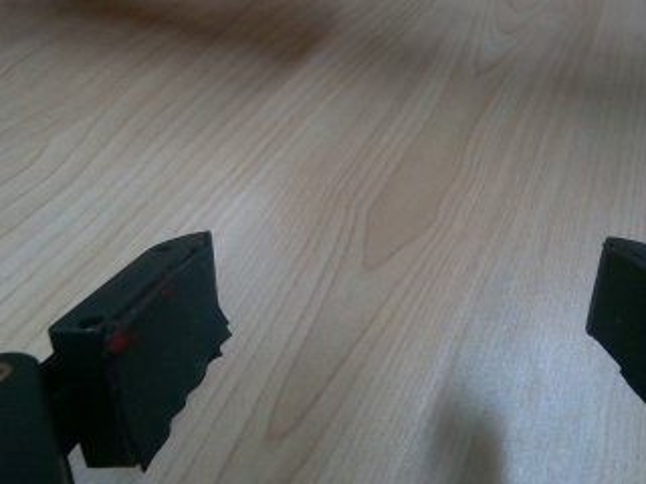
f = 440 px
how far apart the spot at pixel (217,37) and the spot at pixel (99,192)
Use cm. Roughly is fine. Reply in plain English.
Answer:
~11cm
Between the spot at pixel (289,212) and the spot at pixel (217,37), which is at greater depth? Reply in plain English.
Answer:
The spot at pixel (217,37) is further away.
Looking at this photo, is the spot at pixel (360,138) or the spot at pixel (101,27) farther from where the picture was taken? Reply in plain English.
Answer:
the spot at pixel (101,27)
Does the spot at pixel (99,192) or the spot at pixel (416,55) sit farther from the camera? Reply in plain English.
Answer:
The spot at pixel (416,55) is further away.
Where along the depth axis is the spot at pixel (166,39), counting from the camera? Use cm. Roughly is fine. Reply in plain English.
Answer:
I'd say 22cm.
